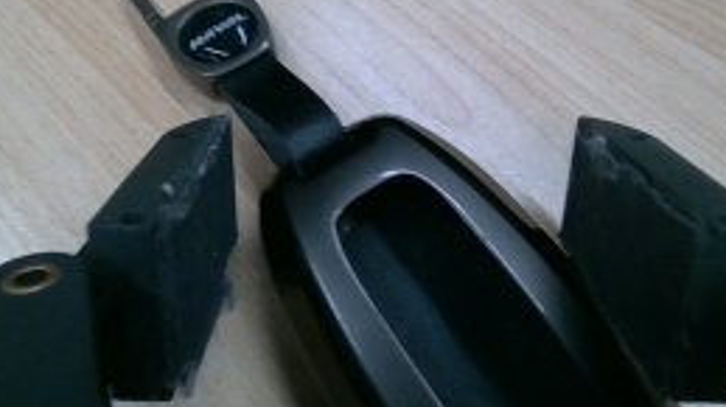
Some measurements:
Does a 0.026 m opening suffice to grasp the short black strap at x=298, y=130 across its width?
yes
